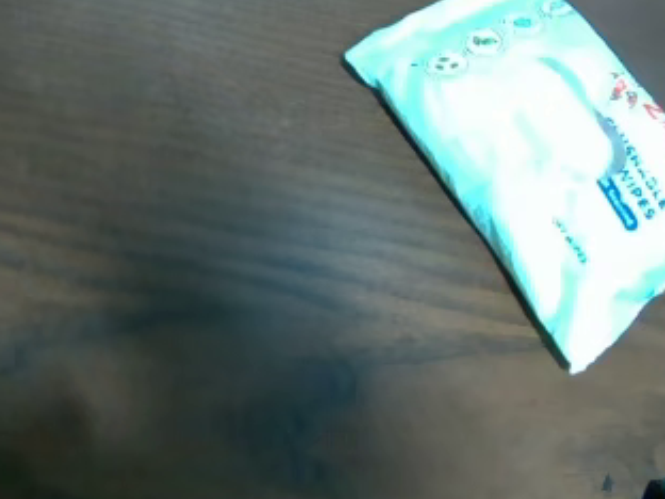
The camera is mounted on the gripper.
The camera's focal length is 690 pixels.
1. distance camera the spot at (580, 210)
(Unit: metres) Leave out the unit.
0.208
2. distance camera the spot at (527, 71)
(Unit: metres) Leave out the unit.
0.224
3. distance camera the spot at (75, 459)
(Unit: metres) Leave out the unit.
0.170
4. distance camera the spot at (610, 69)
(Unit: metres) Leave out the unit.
0.221
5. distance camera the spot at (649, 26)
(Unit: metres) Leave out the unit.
0.302
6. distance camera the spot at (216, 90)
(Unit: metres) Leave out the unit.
0.227
